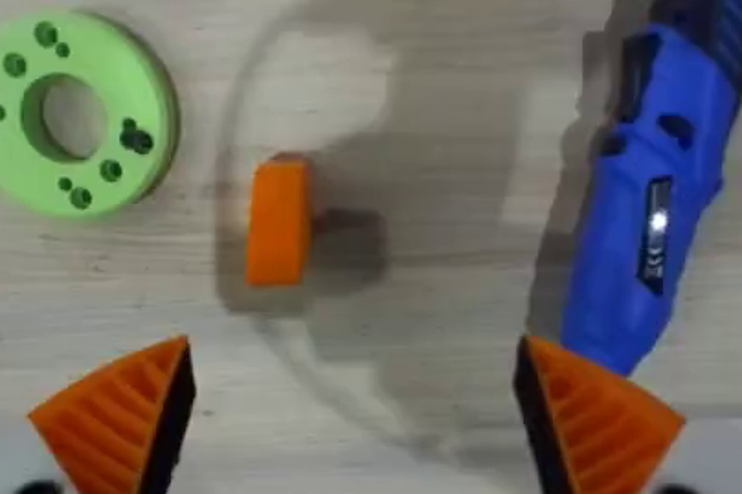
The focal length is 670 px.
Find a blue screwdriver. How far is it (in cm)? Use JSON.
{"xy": [689, 59], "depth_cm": 26.7}
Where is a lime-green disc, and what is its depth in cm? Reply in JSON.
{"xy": [48, 46], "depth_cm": 28.6}
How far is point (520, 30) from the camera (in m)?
0.298
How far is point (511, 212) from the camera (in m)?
0.321
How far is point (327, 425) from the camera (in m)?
0.355
